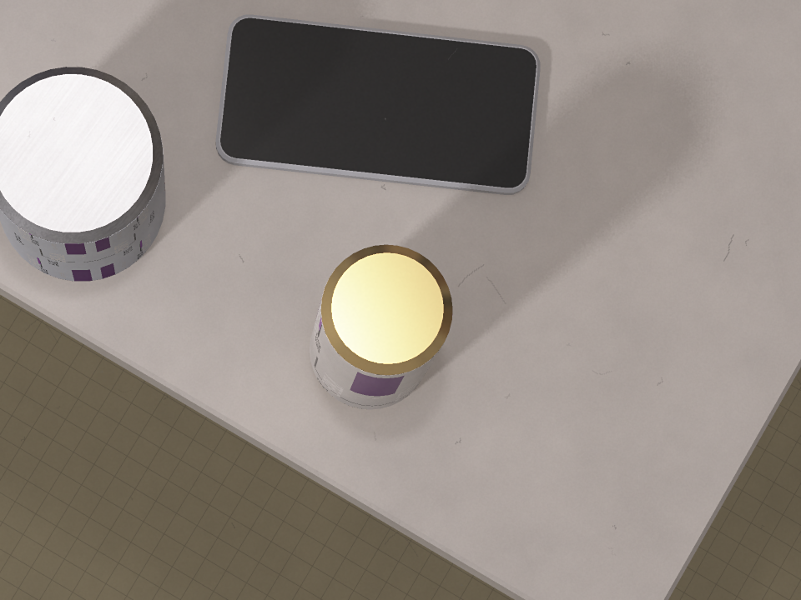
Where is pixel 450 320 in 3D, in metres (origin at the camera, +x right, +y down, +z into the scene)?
(0.020, 0.008, 1.215)

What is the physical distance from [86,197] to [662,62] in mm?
290

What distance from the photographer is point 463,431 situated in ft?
4.397

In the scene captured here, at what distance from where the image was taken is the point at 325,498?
6.479 feet

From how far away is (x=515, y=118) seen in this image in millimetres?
1354

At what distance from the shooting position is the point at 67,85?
123.9cm

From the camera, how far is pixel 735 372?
135.2cm

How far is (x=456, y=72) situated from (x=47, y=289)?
0.207 metres

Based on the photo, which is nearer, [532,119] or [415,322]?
[415,322]

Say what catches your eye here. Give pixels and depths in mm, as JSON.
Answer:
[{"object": "can", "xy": [380, 326], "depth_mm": 1209}]

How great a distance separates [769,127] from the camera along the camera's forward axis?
4.494ft

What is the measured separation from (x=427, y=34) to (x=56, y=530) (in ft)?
2.295

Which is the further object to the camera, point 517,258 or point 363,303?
point 517,258

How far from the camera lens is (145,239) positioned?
51.50 inches

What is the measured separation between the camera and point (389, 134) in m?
1.349

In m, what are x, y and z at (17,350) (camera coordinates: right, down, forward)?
(-0.250, 0.033, 1.976)

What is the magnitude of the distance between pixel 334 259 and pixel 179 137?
0.088m
